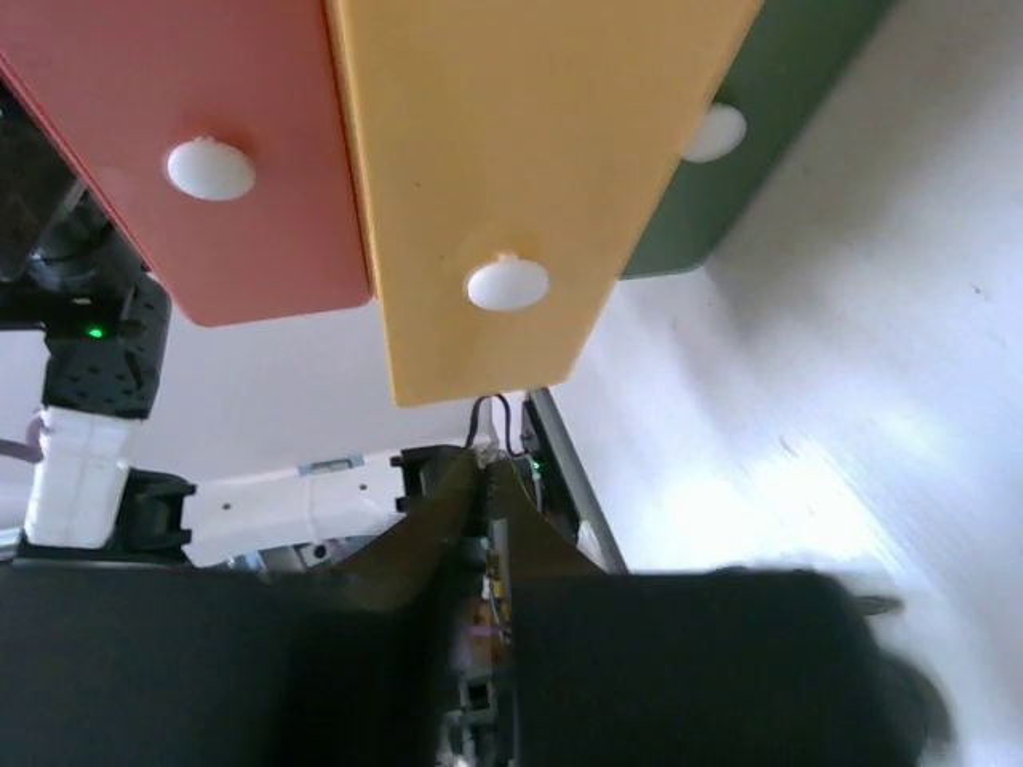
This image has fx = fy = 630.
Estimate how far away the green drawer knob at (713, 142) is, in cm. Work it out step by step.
Actual span ≈ 2.0 cm
Edge pixels: (701, 164), (734, 107)
Span in pixels = √((734 − 701)² + (164 − 107)²) = 66 px
Depth = focal length × actual span / span in pixels = 630 × 2.0 / 66 = 19.1 cm
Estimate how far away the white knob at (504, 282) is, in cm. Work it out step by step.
Actual span ≈ 2.2 cm
Edge pixels: (467, 282), (549, 282)
Span in pixels = 549 − 467 = 82 px
Depth = focal length × actual span / span in pixels = 630 × 2.2 / 82 = 16.9 cm
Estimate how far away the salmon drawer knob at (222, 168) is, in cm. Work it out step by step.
Actual span ≈ 2.2 cm
Edge pixels: (167, 168), (253, 168)
Span in pixels = 253 − 167 = 86 px
Depth = focal length × actual span / span in pixels = 630 × 2.2 / 86 = 16.1 cm
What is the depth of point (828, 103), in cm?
19.6
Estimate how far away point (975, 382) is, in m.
0.159
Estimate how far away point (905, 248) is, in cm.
17.4
